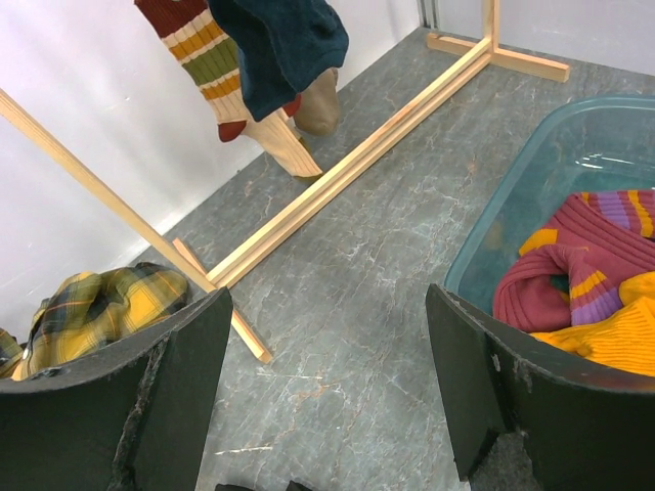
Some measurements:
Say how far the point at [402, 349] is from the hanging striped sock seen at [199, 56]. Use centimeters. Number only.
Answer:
38.9
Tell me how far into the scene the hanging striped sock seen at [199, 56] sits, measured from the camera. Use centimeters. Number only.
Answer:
43.1
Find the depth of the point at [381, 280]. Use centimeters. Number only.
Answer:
50.3
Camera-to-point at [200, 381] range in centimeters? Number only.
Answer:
11.4
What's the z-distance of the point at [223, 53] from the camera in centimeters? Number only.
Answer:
44.2
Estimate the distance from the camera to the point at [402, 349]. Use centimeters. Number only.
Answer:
44.4
